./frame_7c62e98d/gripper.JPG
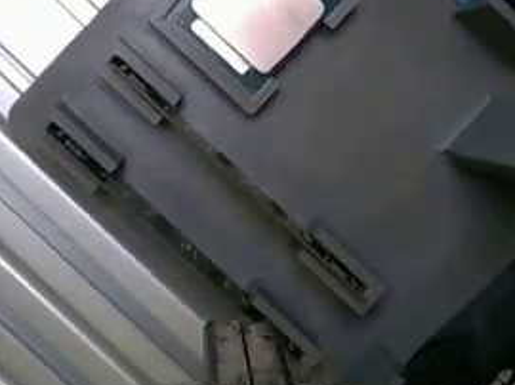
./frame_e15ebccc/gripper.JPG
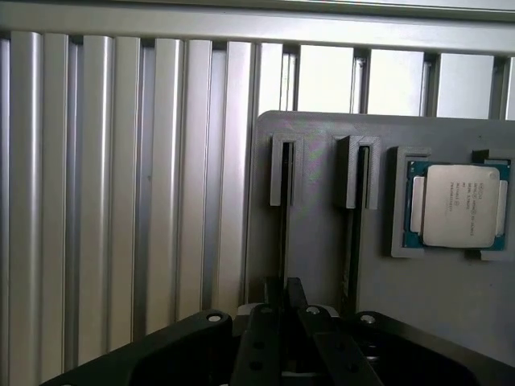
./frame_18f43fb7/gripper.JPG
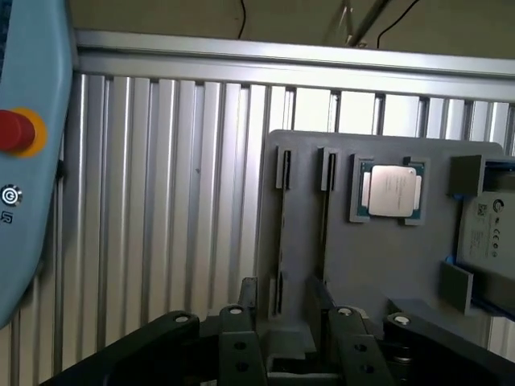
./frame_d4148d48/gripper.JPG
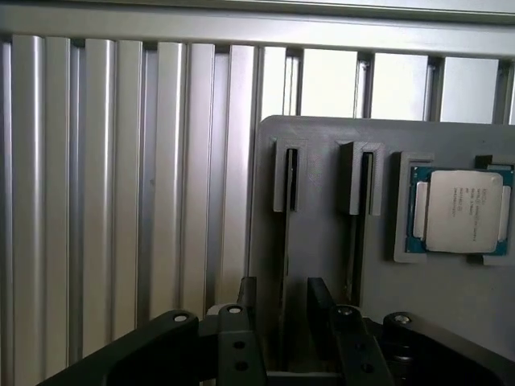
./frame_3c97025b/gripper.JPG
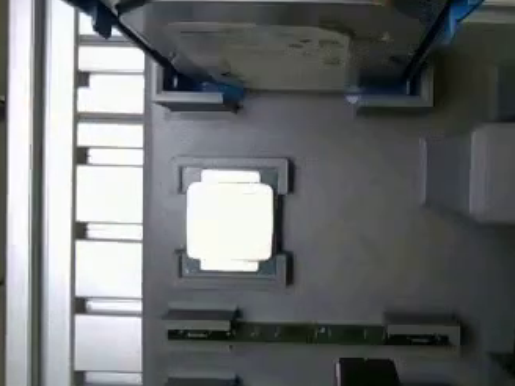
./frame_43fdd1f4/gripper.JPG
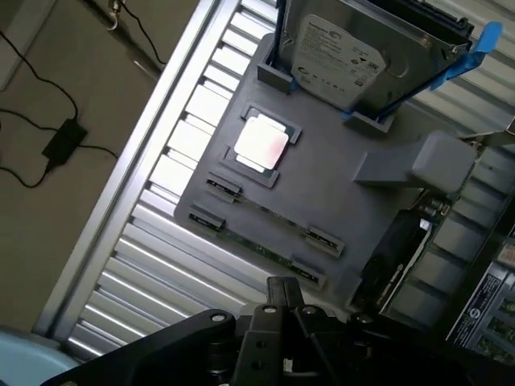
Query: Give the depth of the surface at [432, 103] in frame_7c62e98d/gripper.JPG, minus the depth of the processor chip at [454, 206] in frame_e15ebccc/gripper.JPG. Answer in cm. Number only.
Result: 15.8
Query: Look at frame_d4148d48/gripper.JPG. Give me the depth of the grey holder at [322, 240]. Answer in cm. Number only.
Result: 17.4
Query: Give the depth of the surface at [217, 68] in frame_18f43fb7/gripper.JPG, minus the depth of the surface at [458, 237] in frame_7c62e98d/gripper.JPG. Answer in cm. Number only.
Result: -4.7
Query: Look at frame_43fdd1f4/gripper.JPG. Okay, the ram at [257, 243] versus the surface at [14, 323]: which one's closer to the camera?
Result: ram at [257, 243]
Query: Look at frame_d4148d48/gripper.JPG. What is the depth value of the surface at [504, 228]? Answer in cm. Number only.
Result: 16.2
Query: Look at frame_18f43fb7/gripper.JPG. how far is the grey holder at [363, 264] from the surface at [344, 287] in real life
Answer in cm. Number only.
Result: 2.7
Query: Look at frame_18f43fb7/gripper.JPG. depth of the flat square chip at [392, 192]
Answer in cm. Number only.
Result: 26.2
